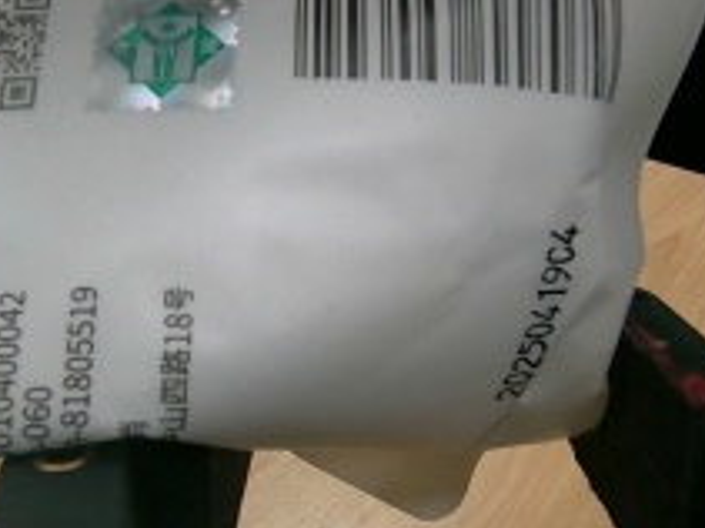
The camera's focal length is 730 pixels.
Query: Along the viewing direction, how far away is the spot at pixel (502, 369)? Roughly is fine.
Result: It's roughly 7cm from the lens.
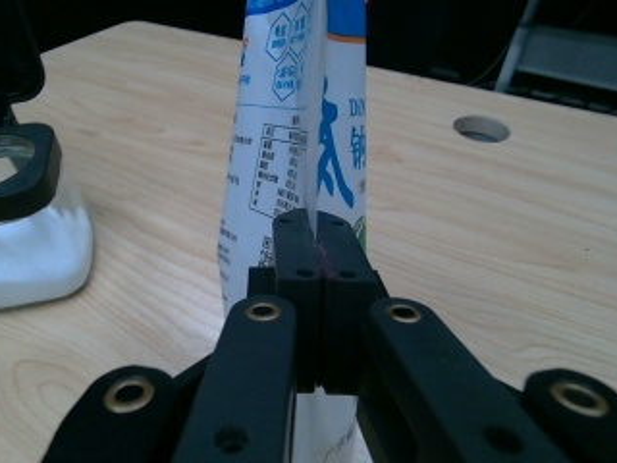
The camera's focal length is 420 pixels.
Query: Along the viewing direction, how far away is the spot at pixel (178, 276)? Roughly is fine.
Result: It's roughly 26cm from the lens.
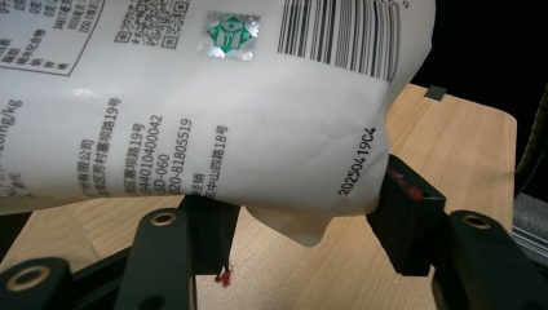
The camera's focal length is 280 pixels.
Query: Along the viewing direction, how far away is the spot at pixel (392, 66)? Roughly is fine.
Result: It's roughly 6cm from the lens.
